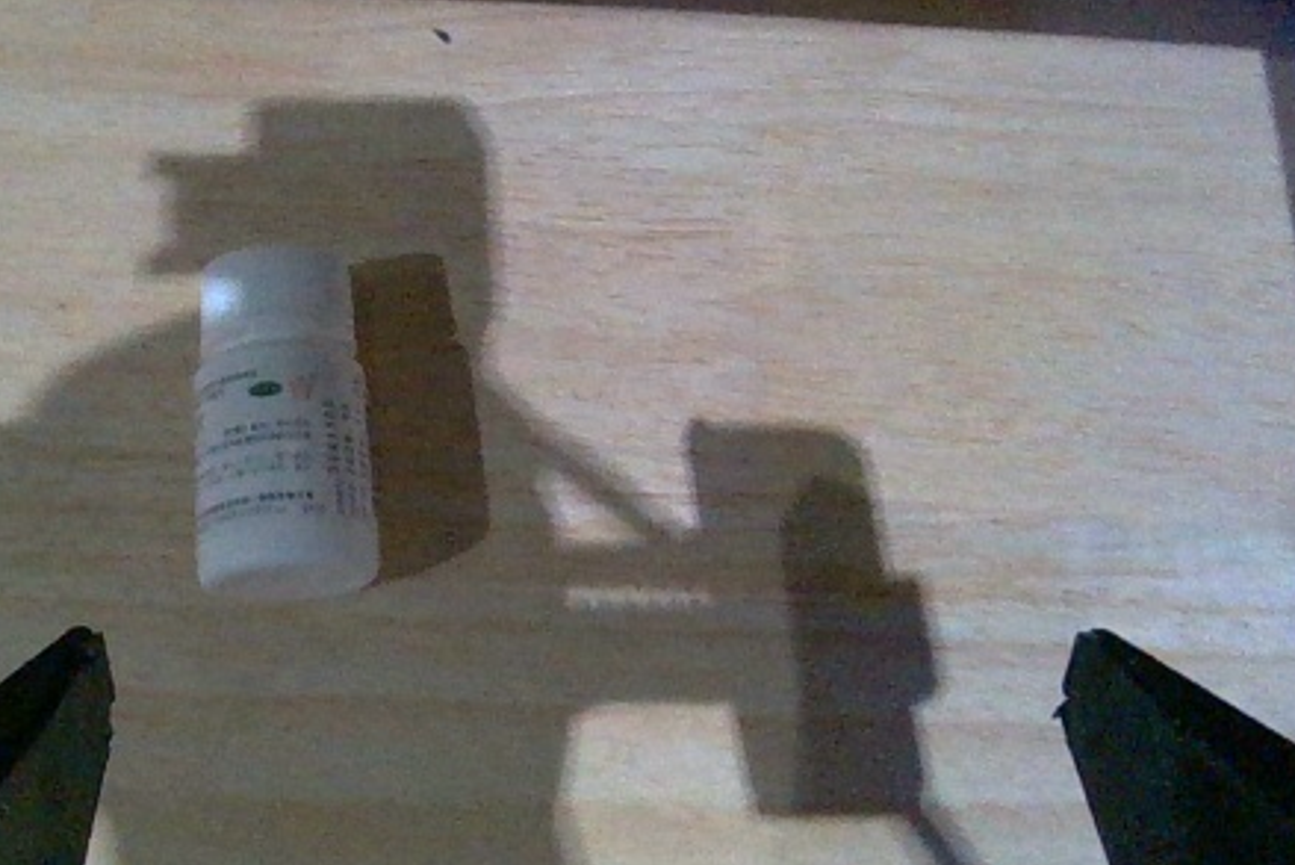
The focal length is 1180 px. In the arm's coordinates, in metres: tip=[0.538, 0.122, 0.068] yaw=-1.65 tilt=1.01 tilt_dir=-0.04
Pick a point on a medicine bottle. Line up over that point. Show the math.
Medicine bottle: at (284, 423)
Spot straight below the gripper: (564, 841)
Error right in the picture ≈ -0.044 m
Error up in the picture ≈ 0.058 m
Picture right, in the arm's axes = (cos(yaw), sin(yaw)) = (cos(-1.65), sin(-1.65)) = (-0.079, -0.997)
Picture up, in the arm's axes = (-sin(yaw), cos(yaw)) = (0.997, -0.079)
Move = error right × picture right + error up × picture up = -0.044 × (-0.079, -0.997) + 0.058 × (0.997, -0.079) = (0.061, 0.039) m
Goal = tip + move = (0.538, 0.122) + (0.061, 0.039) = (0.599, 0.161) m
Distance to move = √(0.061² + 0.039²) = 0.072 m
Lined up before moving (within 0.02 m)? 0.072 ≥ 0.02, so no
